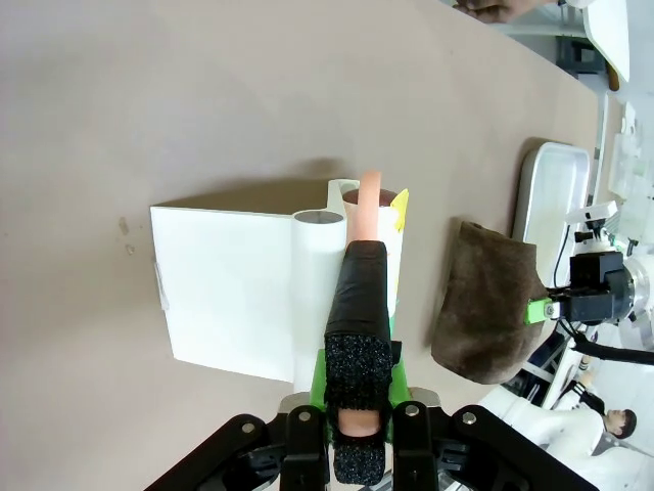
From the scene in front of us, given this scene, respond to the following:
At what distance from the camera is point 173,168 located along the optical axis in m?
0.19

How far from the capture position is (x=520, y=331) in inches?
13.86

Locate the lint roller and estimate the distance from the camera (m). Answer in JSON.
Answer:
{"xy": [372, 235], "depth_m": 0.178}

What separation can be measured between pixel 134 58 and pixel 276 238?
0.12 meters

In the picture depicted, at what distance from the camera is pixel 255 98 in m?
0.21

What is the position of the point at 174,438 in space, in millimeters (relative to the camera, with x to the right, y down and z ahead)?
(-118, 145, 246)

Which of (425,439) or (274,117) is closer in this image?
(425,439)

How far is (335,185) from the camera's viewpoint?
0.789 ft

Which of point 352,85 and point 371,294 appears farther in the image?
point 352,85

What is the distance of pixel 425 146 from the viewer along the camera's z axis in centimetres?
31.3

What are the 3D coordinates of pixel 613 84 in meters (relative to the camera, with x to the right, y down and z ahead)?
(2.418, -1.402, 2.223)

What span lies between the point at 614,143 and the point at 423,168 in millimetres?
1828

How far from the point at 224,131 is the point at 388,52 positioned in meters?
0.15

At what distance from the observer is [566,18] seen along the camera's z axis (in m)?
0.77

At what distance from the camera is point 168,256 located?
0.20 metres

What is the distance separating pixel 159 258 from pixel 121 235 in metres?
0.03

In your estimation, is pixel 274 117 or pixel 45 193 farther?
pixel 274 117

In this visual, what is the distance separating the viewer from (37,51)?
0.413 feet
